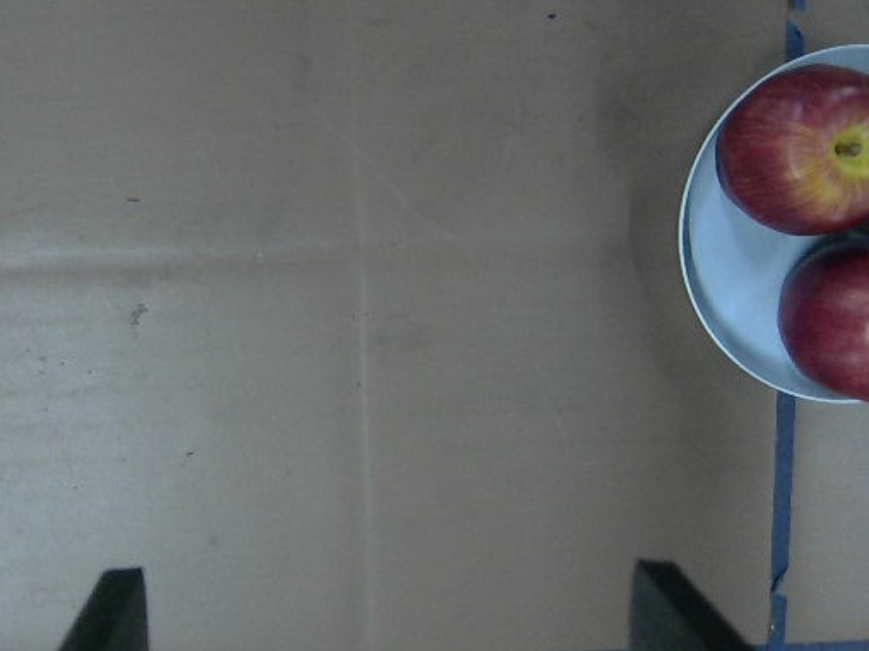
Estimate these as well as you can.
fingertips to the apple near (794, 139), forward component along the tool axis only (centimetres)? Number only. 20.3
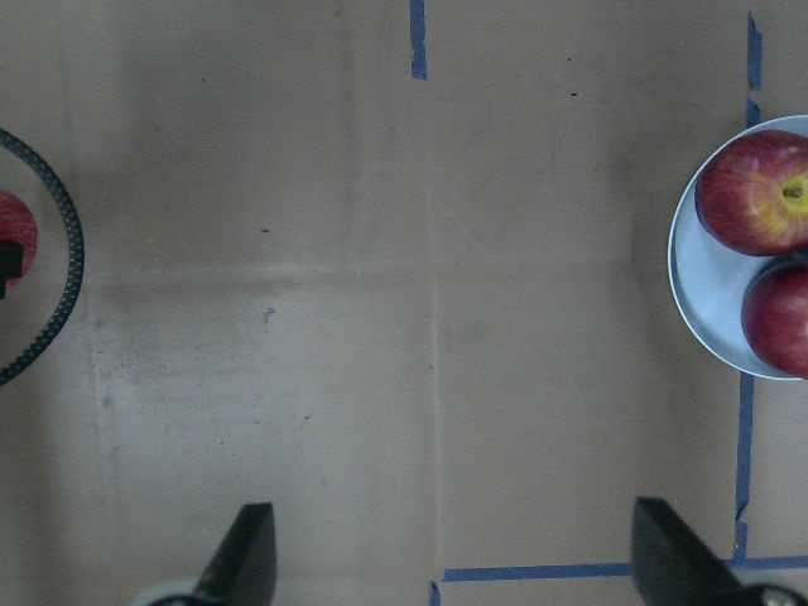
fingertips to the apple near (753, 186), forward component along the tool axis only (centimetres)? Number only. 20.3
